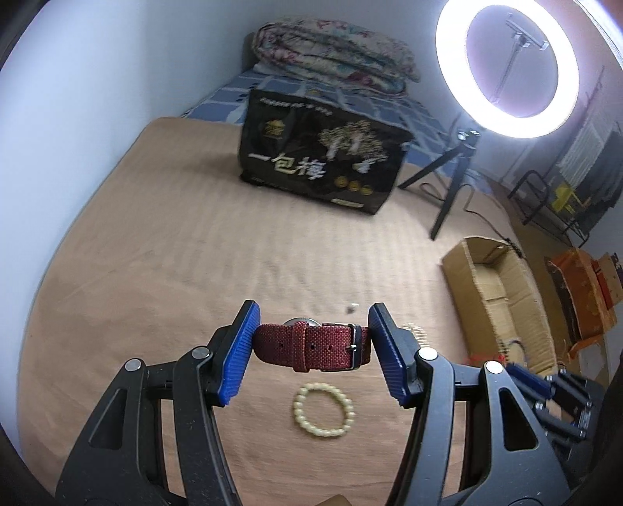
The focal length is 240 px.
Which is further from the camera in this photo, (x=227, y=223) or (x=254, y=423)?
(x=227, y=223)

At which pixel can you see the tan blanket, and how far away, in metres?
[163,249], 0.256 metres

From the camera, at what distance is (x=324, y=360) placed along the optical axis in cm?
8.9

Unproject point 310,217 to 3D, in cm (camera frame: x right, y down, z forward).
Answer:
(-0.3, -4.1, 34.6)

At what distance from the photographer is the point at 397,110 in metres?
0.899

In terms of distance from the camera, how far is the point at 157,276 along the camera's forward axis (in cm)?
23.3

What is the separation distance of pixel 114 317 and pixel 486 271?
1.887 ft

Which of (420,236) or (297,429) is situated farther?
(420,236)

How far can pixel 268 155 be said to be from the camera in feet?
1.062

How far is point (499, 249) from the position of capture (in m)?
0.346

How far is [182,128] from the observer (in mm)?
410

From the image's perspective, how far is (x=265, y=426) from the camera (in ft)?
0.573

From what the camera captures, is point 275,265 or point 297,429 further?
point 275,265

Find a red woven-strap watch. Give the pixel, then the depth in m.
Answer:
(311, 346), 0.092 m

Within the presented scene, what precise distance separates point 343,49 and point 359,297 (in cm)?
100.0

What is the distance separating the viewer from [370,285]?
0.297m

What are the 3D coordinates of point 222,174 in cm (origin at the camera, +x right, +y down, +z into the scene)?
(-14.6, -11.5, 35.8)

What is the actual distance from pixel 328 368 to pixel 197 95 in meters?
0.782

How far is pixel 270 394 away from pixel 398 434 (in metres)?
0.146
